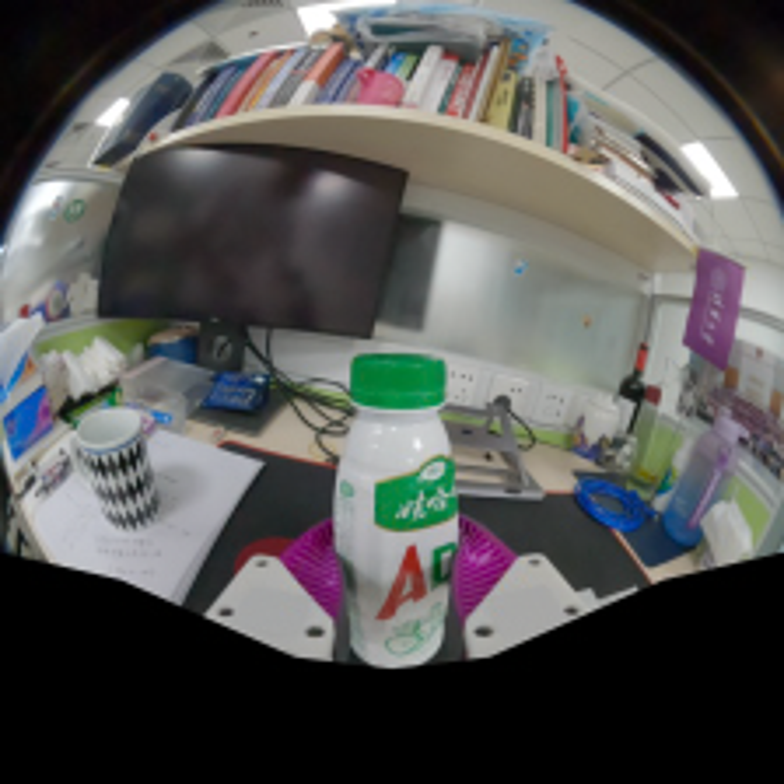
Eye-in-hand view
Question: If I drew a straight line from the green cap located at [397, 379] to the white bottle located at [404, 512], how long would it be in metres?
Answer: Around 0.044 m

Question: Can I get the width of the green cap located at [397, 379] in metres?
Answer: Around 0.017 m

Question: Which is closer to where the photo was taken from, the green cap located at [397, 379] or the desk located at [526, 533]?
Answer: The green cap

